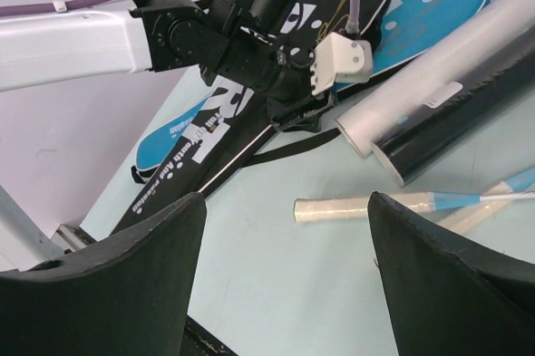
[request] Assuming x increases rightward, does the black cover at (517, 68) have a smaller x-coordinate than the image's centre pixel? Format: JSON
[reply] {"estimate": "no"}
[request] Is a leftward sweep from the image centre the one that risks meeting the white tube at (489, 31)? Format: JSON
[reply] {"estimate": "no"}
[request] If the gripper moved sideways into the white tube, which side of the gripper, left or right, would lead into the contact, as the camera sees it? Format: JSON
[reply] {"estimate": "right"}
